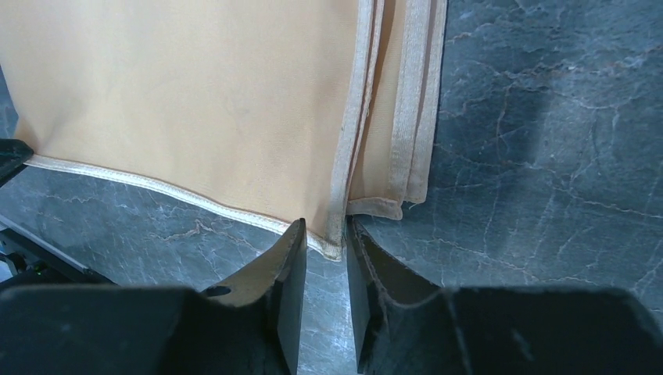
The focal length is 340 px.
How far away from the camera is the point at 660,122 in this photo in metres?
0.095

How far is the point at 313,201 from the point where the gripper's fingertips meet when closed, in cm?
1.5

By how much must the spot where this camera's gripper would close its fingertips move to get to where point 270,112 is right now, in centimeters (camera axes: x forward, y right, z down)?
(0.5, -2.6, -5.2)

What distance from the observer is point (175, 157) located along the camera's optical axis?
7.81 inches

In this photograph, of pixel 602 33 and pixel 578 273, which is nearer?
pixel 602 33

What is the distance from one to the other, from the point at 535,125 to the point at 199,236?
0.193m

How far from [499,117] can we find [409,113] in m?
0.030

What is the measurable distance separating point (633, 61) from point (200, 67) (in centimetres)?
16.6

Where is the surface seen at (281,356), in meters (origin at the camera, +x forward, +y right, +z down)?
(0.076, -0.011, 0.038)

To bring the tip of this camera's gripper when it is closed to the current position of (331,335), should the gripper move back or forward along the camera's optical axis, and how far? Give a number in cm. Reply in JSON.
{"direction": "forward", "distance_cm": 4.5}

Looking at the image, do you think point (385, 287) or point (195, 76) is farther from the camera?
point (195, 76)

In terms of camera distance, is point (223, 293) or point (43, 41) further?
point (43, 41)

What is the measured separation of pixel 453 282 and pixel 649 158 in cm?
7.9

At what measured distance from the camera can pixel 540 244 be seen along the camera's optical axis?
122 mm

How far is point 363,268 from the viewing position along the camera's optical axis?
0.092 meters

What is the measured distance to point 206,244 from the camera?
218mm

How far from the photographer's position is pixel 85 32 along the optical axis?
191 millimetres

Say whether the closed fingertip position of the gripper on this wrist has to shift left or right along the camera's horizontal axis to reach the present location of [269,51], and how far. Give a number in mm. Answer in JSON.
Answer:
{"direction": "left", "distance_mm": 24}

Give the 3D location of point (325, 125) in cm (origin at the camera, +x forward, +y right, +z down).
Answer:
(14.2, -0.2, -2.7)

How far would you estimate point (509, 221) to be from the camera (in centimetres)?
12.4

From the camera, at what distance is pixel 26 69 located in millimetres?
225

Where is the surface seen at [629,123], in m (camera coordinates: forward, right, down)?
(0.098, 0.088, -0.019)

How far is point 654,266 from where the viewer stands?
4.26 inches

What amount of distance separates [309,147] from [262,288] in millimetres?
85

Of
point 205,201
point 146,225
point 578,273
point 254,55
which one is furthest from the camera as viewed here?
point 146,225

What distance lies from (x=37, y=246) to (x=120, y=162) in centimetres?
23.5

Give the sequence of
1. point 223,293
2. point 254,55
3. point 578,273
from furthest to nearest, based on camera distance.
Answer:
point 254,55, point 578,273, point 223,293
